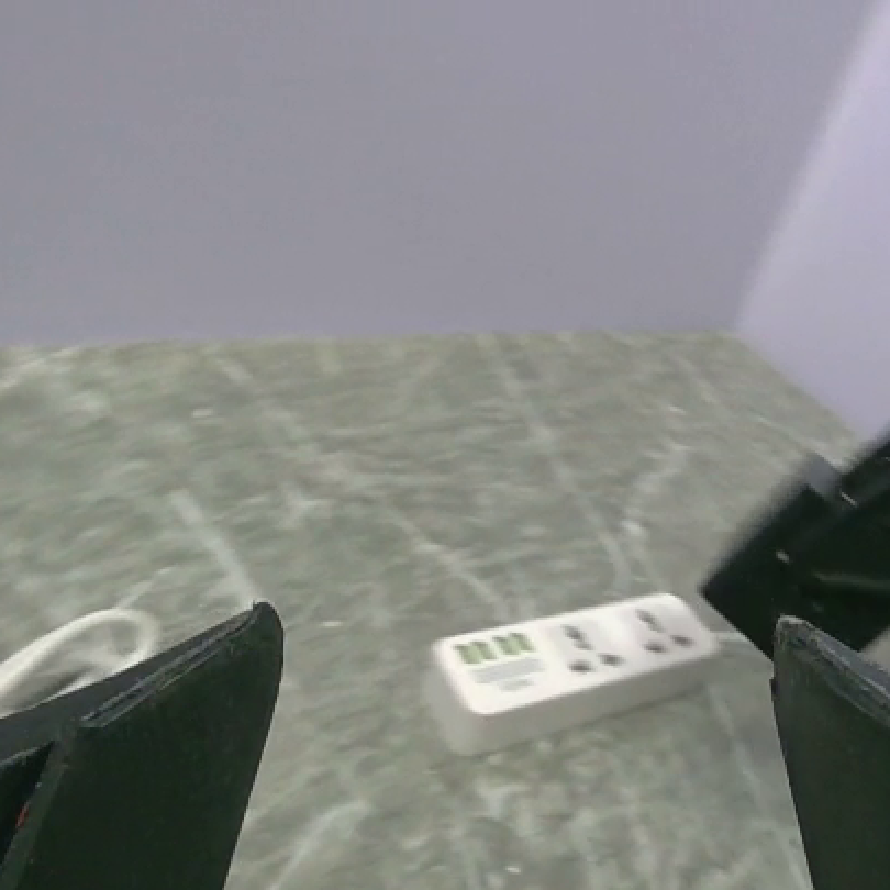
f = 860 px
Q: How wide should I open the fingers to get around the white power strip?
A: About 5.5 centimeters.
